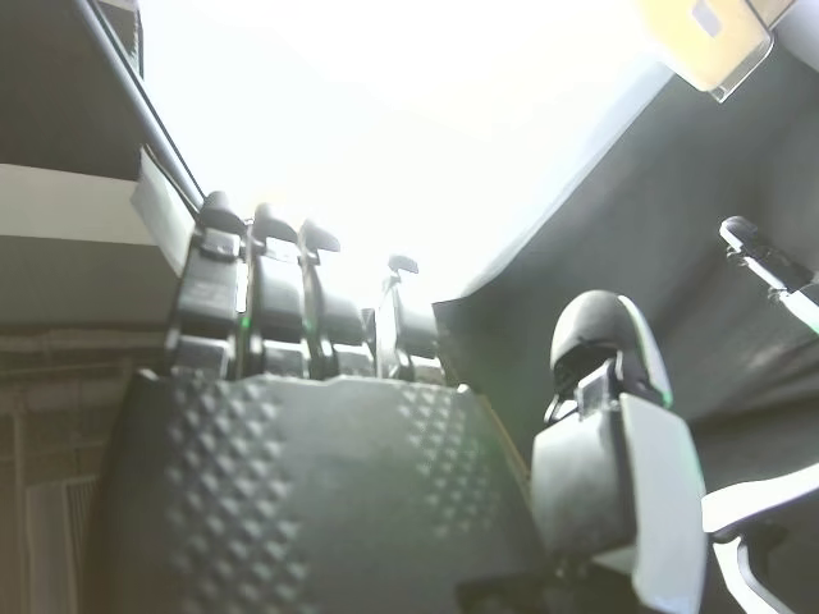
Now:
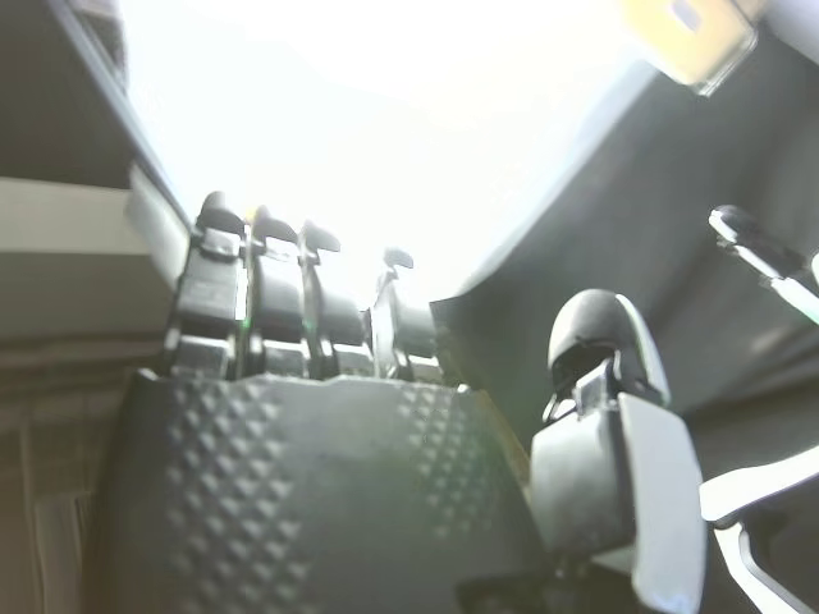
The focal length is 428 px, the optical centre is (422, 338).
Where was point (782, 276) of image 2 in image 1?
[790, 289]
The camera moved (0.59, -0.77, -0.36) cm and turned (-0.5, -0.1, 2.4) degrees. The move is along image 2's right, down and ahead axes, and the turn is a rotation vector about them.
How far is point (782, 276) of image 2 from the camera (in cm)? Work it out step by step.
Match in image 1: (790, 289)
Lens distortion: too large to triangulate
Depth by eye ~ 45.2 cm
